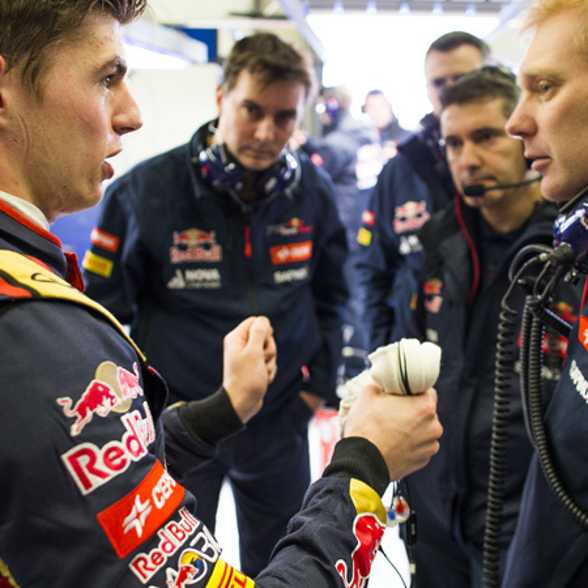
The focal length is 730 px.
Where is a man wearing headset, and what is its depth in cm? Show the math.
Pixel: (233, 272)
Endpoints: (233, 49), (252, 574)
Apparent size = √((252 - 233)² + (574 - 49)²) = 525 px
Actual size ≈ 103.9 cm
Depth = focal length · actual size / apparent size = 730 · 103.9 / 525 = 144.5 cm
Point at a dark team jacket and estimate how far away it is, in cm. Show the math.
Pixel: (473, 369)
Endpoints: (468, 541), (478, 212)
Apparent size = √((478 - 468)² + (541 - 212)²) = 329 px
Actual size ≈ 53.4 cm
Depth = focal length · actual size / apparent size = 730 · 53.4 / 329 = 118.5 cm
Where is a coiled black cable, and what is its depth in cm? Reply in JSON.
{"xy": [545, 444], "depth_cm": 86.9}
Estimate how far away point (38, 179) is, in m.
0.676
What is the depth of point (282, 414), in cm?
146.6
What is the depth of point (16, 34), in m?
0.634
